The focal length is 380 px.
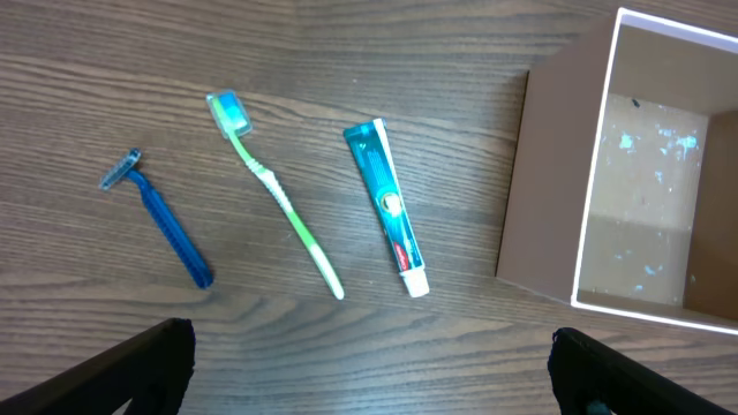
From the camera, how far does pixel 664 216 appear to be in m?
0.34

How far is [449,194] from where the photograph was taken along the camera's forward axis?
318mm

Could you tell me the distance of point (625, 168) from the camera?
33.5 cm

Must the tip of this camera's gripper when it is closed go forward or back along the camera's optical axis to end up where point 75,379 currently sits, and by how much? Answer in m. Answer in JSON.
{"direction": "back", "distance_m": 0.033}

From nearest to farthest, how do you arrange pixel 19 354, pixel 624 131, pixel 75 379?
1. pixel 75 379
2. pixel 19 354
3. pixel 624 131

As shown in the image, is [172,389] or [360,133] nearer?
[172,389]

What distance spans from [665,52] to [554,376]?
0.899 feet

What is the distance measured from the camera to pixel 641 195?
337 mm

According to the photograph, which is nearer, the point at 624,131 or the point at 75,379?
the point at 75,379

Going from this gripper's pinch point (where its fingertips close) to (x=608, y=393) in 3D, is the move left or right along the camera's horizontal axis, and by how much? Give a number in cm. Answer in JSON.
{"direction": "right", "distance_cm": 4.8}

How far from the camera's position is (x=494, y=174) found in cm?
32.3

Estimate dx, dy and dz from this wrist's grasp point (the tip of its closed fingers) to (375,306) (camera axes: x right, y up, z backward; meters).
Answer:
(0.005, -0.046, -0.213)

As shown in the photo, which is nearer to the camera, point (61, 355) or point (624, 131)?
point (61, 355)

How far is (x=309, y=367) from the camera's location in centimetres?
30.1

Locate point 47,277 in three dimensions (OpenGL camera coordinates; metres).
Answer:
(-0.243, -0.052, -0.280)

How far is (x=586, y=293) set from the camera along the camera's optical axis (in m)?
0.32

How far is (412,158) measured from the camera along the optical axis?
12.38 inches

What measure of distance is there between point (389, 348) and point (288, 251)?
4.52 inches

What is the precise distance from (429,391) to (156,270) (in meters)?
0.24

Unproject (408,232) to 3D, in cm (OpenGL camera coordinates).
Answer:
(3.0, -1.8, -29.3)

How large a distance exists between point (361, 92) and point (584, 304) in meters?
0.22

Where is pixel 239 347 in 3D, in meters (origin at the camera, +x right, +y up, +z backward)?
(-0.103, -0.110, -0.295)

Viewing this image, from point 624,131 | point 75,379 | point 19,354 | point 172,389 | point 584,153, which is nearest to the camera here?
point 75,379

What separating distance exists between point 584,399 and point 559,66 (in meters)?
0.26

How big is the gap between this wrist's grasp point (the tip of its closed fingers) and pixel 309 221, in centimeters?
21.5

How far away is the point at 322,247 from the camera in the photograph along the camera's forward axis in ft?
1.00

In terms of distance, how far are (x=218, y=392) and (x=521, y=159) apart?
0.31 metres
